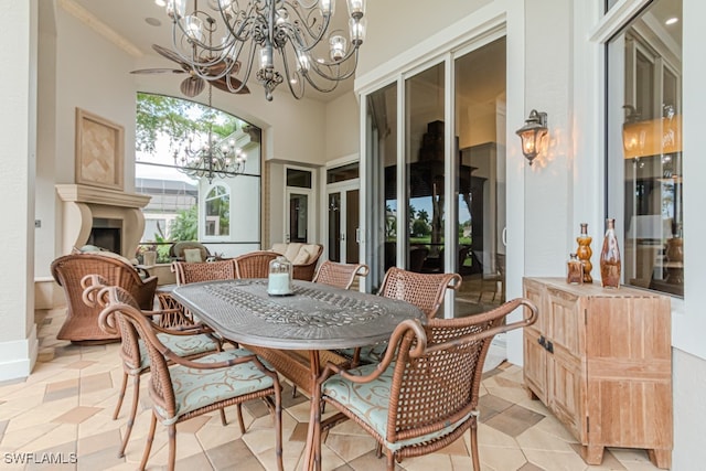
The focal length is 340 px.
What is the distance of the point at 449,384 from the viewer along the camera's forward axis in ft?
3.92

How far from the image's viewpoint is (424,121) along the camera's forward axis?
4121 millimetres

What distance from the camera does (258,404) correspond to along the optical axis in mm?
2162

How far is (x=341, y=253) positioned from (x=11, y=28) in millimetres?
6380

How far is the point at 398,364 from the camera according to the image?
40.8 inches

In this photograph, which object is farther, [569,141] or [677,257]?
[569,141]

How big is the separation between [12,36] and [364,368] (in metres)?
3.57

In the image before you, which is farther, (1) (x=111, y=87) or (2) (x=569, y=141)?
(1) (x=111, y=87)

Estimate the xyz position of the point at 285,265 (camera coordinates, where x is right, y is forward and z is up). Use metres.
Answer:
(-0.42, 2.10, -0.18)

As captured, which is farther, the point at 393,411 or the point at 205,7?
the point at 205,7

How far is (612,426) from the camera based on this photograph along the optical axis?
1.65m

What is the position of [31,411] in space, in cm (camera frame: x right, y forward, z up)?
(-195, 206, -107)

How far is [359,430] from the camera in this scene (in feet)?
6.20

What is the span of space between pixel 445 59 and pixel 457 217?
1.74 meters

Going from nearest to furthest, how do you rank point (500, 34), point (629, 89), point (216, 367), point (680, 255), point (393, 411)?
point (393, 411)
point (216, 367)
point (680, 255)
point (629, 89)
point (500, 34)

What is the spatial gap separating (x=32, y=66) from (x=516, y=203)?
4180 mm

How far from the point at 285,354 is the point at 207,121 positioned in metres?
7.59

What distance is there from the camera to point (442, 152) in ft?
12.6

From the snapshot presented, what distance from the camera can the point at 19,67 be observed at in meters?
2.61

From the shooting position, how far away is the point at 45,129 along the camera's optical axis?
4707 millimetres

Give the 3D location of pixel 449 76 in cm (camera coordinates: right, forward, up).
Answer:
(104, 366, 172)

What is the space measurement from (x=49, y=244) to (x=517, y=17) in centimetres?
641

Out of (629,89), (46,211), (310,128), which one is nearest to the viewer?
(629,89)
